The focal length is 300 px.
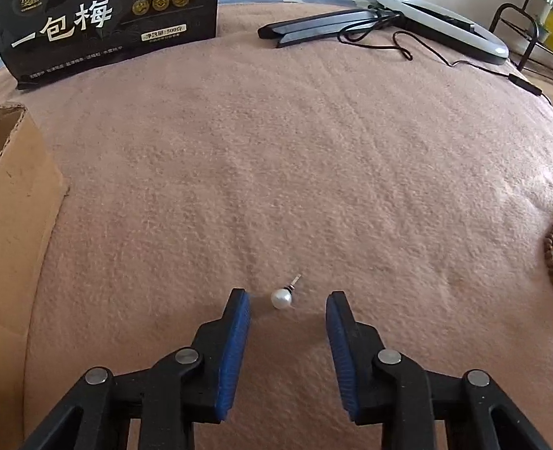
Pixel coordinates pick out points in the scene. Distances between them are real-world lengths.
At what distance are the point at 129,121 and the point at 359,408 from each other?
8.32 inches

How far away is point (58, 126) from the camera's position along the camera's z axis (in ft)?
0.602

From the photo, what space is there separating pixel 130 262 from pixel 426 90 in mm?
274

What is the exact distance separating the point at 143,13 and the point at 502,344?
369 mm

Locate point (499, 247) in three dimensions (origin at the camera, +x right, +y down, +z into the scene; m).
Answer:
(0.136, 0.014, 0.149)

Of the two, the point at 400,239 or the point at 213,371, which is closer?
the point at 213,371

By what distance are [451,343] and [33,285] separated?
0.676 feet

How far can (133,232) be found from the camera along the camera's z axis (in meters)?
0.141

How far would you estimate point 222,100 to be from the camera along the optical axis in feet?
0.664

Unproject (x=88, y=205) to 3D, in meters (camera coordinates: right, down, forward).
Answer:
(-0.106, -0.011, 0.148)

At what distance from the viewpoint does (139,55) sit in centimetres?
24.4

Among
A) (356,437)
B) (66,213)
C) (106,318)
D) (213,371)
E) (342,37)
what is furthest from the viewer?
(342,37)

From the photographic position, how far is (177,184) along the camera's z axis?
159 mm

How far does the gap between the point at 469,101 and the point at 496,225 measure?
158mm

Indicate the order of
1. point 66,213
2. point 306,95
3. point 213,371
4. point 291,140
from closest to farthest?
point 213,371 → point 66,213 → point 291,140 → point 306,95

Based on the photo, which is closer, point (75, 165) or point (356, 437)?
point (356, 437)

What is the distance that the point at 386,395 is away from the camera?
63mm

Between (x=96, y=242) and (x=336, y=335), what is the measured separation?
0.403 feet

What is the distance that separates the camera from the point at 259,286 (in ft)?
0.430

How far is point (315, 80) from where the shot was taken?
0.739ft

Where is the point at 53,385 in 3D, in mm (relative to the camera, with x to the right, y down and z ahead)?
(-102, 73, 95)

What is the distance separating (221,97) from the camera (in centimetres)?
20.4

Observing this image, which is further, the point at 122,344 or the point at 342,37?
the point at 342,37
